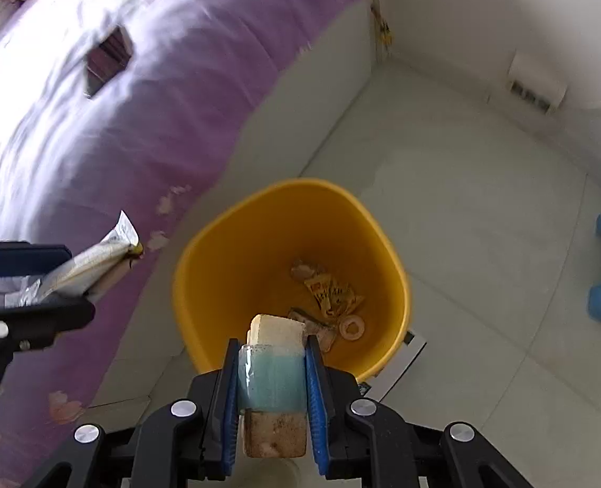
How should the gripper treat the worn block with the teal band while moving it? Keep a steady, gentle grip on both sides so that it doesn't slip or crumble.
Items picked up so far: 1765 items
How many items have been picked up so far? 1765 items
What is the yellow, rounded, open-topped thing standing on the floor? It is a bin with a few bits of rubbish inside.
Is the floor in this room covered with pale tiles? Yes, the floor is laid with pale tiles.
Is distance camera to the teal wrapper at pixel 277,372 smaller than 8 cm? no
